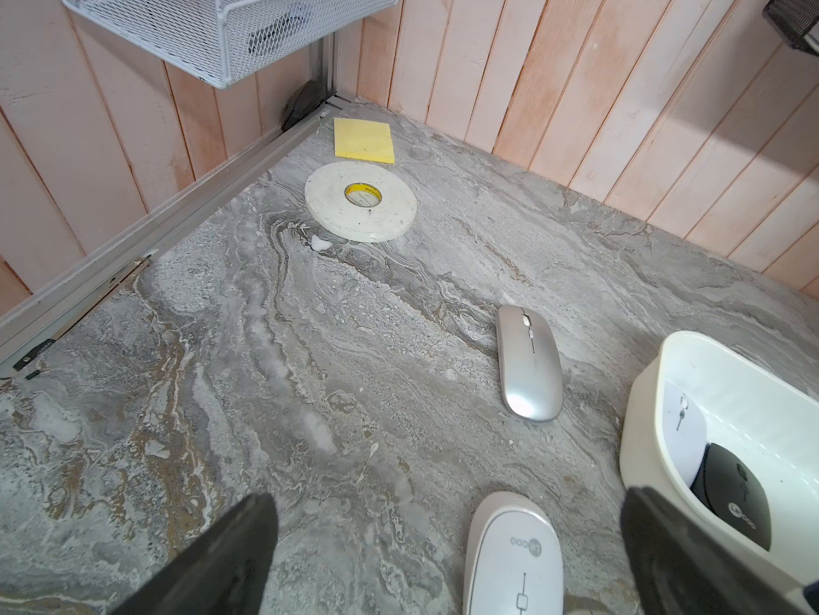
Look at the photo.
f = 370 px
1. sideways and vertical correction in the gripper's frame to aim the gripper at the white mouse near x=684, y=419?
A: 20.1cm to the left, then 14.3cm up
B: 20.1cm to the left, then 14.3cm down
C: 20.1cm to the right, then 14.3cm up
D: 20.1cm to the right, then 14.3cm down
D: 20.1cm to the right, then 14.3cm down
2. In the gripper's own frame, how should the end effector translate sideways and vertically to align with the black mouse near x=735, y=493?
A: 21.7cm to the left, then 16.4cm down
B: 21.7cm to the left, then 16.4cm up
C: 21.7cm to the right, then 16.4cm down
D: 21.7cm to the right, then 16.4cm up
C: 21.7cm to the right, then 16.4cm down
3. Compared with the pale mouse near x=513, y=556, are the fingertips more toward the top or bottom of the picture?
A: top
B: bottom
A: top
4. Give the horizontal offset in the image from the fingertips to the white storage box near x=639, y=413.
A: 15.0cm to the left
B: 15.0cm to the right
B: 15.0cm to the right
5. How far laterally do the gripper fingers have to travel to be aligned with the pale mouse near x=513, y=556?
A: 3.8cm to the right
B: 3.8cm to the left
A: 3.8cm to the right
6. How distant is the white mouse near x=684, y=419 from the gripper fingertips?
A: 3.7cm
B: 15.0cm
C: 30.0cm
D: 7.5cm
C: 30.0cm
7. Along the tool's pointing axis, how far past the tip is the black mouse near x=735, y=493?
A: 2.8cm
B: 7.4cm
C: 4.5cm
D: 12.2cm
D: 12.2cm
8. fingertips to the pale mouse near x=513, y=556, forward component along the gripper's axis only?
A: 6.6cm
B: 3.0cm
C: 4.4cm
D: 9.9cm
A: 6.6cm
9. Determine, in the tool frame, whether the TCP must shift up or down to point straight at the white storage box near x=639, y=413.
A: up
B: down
B: down
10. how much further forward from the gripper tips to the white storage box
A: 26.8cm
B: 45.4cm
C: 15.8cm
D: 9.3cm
C: 15.8cm
